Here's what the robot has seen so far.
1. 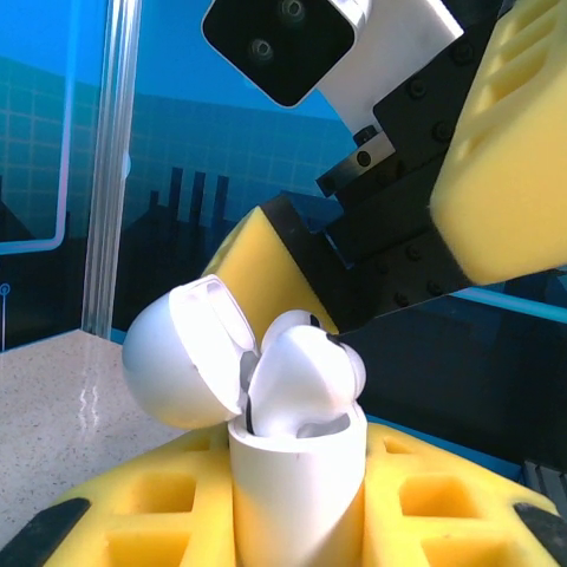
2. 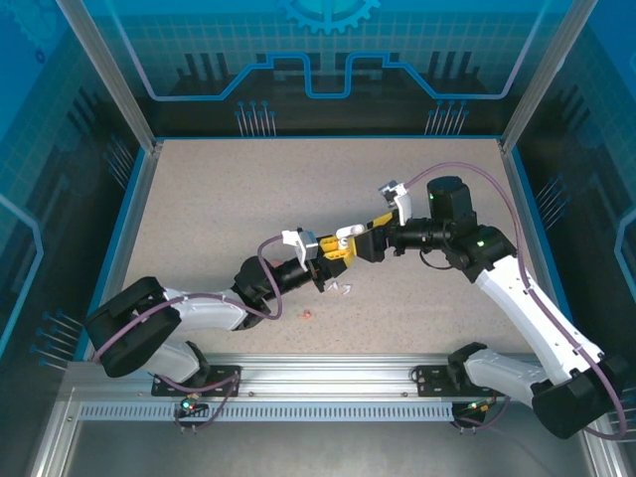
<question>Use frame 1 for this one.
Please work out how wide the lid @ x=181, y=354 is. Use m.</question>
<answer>Somewhere near 0.022 m.</answer>
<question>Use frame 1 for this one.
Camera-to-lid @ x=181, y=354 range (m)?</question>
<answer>It's about 0.069 m away.</answer>
